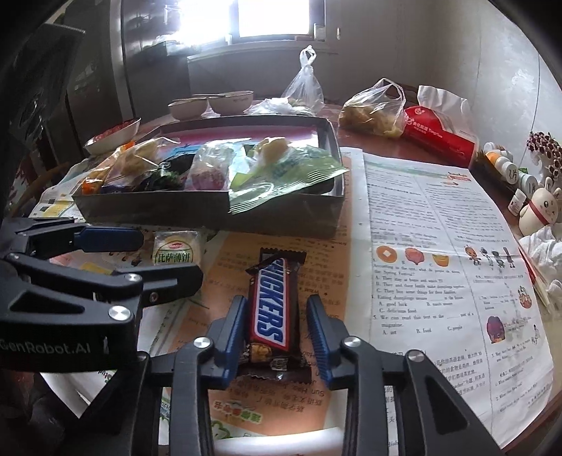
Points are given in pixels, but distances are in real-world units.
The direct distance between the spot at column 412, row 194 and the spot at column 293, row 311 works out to 21 cm.
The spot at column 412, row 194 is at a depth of 23 cm.
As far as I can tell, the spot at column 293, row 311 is 11 cm from the camera.
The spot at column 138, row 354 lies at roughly 6 cm from the camera.
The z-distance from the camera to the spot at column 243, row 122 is 33 cm.
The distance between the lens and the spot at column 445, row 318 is 11 cm.
